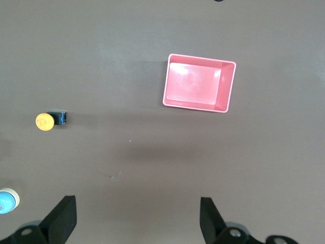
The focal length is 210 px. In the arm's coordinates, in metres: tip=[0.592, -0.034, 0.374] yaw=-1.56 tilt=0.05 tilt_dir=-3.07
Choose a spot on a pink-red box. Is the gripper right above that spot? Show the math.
Pink-red box: at (226, 90)
Spot straight below the gripper: (148, 125)
Offset right in the image ≈ 0.180 m
Offset up in the image ≈ 0.084 m
Image right, in the arm's axes = (cos(yaw), sin(yaw)) = (cos(-1.56), sin(-1.56)) = (0.011, -1.000)
Image up, in the arm's axes = (-sin(yaw), cos(yaw)) = (1.000, 0.011)
Move = offset right · image right + offset up · image up = 0.180 · (0.011, -1.000) + 0.084 · (1.000, 0.011) = (0.086, -0.179) m
New position = tip + move = (0.592, -0.034) + (0.086, -0.179) = (0.678, -0.213) m
Length of the move = √(0.086² + (-0.179)²) = 0.199 m
Lined up (within 0.02 m)? 0.199 ≥ 0.02, so no
